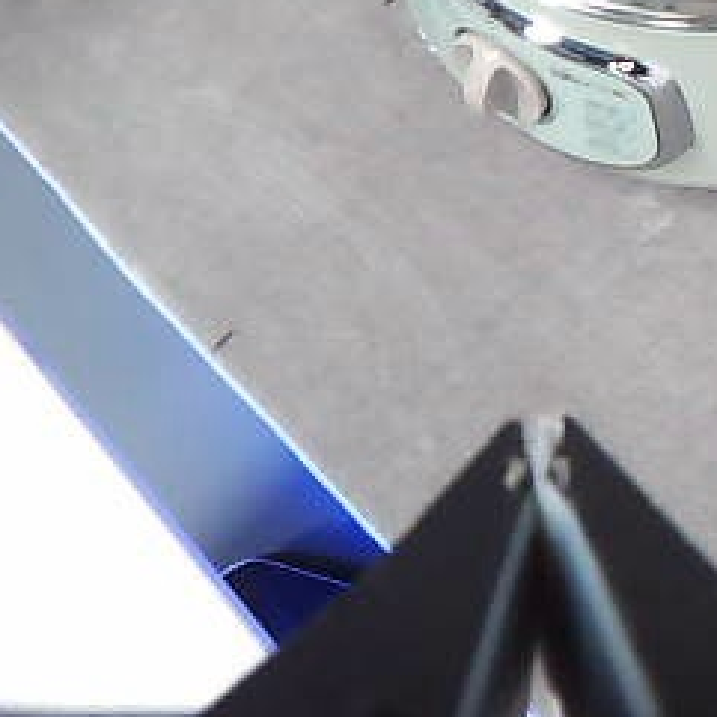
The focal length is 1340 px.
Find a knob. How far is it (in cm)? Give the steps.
Pixel: (495, 81)
Opposite edges: (453, 43), (533, 123)
Apparent size = sqrt((533 - 453)**2 + (123 - 43)**2) = 113 px
Physical size ~ 3.8 cm
Depth = focal length * physical size / apparent size = 1340 * 3.8 / 113 = 45.1 cm
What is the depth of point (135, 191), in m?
0.541
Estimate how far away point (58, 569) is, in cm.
48.6
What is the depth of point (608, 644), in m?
0.089
